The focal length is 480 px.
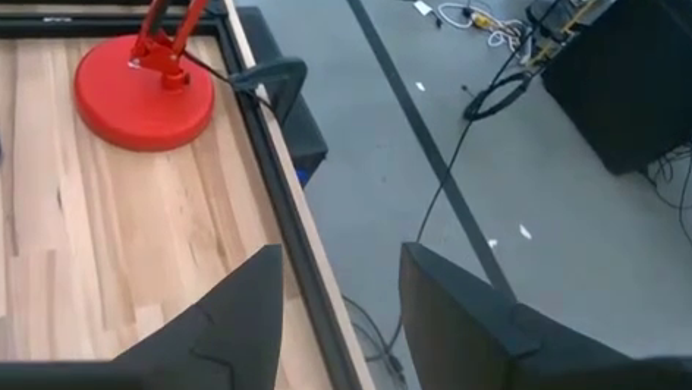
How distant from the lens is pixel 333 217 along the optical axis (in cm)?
155.1

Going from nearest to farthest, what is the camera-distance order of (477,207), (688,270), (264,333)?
(264,333)
(477,207)
(688,270)

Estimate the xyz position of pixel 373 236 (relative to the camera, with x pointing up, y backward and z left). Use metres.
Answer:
(-0.135, -1.575, -0.084)

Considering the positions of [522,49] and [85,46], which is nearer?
[85,46]

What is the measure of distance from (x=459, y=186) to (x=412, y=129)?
0.284 meters

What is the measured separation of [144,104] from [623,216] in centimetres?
215.1

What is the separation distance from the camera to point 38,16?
483 mm

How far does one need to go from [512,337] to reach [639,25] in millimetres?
2329

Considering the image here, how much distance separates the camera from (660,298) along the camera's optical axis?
1.956 metres

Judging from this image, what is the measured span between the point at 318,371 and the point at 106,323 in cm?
19.4

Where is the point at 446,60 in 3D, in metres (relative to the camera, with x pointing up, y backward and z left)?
(0.611, -2.197, -0.451)

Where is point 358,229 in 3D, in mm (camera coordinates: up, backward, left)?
(-111, -1565, -36)

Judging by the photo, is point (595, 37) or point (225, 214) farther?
point (595, 37)

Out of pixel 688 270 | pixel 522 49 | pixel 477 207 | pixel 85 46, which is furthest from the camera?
pixel 522 49

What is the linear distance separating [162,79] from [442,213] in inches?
53.97

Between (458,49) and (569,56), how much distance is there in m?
0.491

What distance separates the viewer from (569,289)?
1793mm

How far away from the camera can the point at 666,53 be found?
76.28 inches

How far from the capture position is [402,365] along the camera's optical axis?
1.400 m

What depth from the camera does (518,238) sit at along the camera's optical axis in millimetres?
1821

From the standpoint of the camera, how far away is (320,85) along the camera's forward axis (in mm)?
1818

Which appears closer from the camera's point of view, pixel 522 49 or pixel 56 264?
pixel 56 264

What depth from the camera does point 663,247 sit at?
2.120 meters
